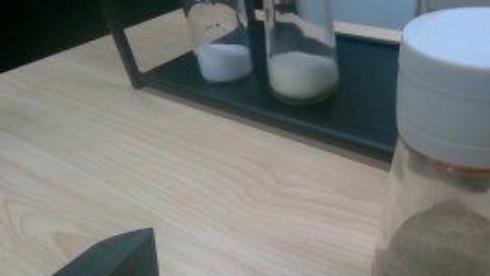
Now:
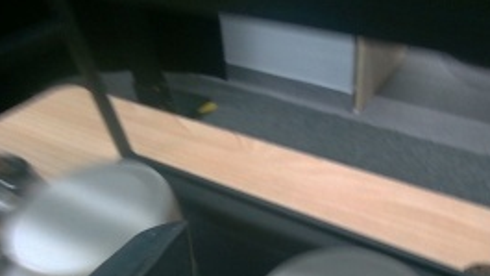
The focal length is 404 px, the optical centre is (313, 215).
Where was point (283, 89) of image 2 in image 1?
hidden
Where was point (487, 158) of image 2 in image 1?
out of view
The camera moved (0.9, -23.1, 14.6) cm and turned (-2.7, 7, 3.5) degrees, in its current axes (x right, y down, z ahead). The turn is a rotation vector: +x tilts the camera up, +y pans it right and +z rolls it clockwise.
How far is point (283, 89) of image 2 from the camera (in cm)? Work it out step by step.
Match in image 1: hidden, so can't triangulate
Depth ≈ 173.1 cm
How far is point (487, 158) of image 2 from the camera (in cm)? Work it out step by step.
Match in image 1: out of view, so can't triangulate
Depth ≈ 145.9 cm
